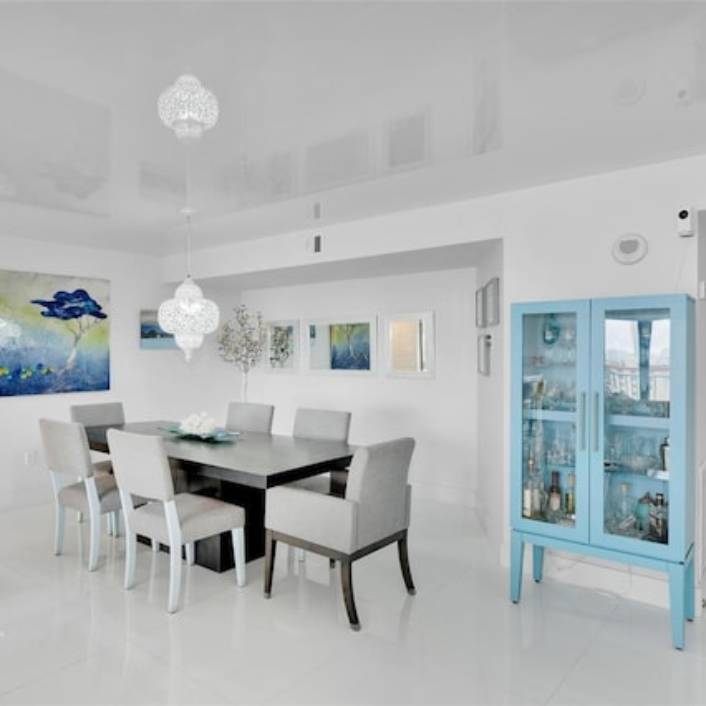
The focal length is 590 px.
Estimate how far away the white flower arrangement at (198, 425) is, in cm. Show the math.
Edges: (178, 428), (216, 421)
True span ≈ 27.4 cm
Span in pixels = √((216 - 178)² + (428 - 421)²) = 39 px
Distance = focal length · true span / span in pixels = 590 · 27.4 / 39 = 414.5 cm
